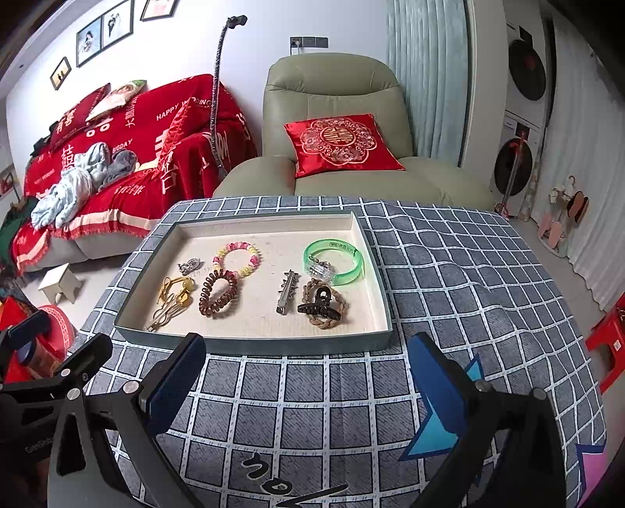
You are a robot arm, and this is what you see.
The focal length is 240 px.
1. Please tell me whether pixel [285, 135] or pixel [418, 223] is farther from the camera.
Pixel [285, 135] is the more distant one.
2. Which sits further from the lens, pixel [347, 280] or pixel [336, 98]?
Pixel [336, 98] is deeper.
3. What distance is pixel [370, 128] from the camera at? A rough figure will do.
Pixel [370, 128] sits about 90 cm away.
